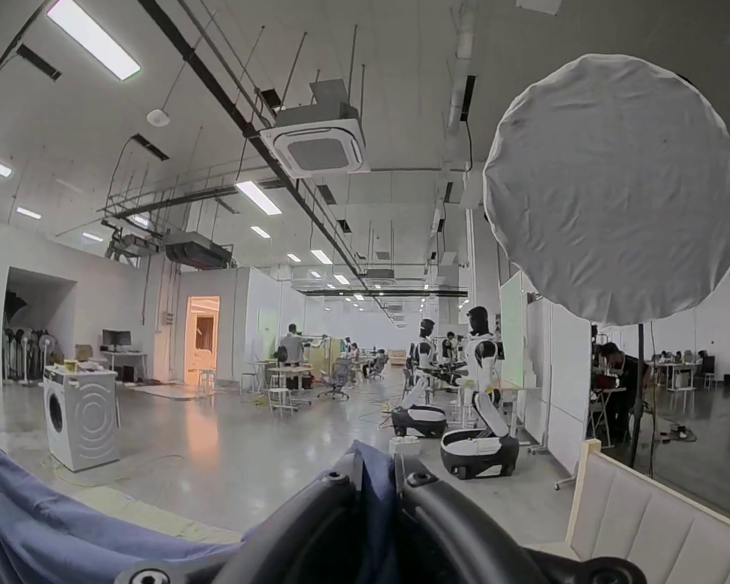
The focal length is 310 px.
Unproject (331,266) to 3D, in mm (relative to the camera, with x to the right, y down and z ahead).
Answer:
(-840, -635, 7722)

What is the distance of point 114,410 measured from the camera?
205.0 centimetres

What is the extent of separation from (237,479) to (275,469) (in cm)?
43.3

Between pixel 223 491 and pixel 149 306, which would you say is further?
pixel 149 306

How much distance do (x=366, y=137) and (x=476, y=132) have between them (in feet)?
6.851

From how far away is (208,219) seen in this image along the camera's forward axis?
7155mm

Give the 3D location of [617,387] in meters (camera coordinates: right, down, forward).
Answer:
(2.855, 1.000, 2.615)

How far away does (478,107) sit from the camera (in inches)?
172.37

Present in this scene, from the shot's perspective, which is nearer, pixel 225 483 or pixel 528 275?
pixel 528 275

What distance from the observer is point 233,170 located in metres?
6.331

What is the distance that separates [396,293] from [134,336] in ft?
21.877

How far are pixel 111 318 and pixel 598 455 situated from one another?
330.55 inches

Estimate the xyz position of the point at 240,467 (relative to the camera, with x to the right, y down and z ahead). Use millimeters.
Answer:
(-1249, 1682, 2558)

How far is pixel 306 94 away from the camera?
15.020 ft

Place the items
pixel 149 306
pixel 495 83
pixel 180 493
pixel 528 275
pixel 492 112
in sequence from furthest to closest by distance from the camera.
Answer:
1. pixel 149 306
2. pixel 492 112
3. pixel 495 83
4. pixel 180 493
5. pixel 528 275

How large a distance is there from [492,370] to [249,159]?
5959mm

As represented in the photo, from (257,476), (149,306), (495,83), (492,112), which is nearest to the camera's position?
(257,476)

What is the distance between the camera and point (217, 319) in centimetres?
701.3

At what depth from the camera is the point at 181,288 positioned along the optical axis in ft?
23.642

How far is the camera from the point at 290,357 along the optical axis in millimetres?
6197

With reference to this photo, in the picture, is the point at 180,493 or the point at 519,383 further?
the point at 519,383

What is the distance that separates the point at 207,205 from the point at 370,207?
4.187m

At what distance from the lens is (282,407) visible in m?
5.045
